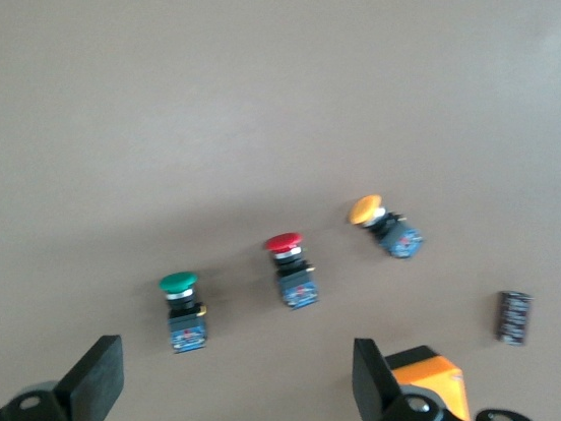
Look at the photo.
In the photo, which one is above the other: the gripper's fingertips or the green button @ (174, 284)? The green button @ (174, 284).
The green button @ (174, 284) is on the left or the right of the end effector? Left.
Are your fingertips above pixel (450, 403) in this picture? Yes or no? Yes.
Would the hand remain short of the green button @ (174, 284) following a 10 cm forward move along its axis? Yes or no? Yes.
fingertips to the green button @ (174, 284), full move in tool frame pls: Left by 8.5 cm / down by 5.1 cm / forward by 24.3 cm.
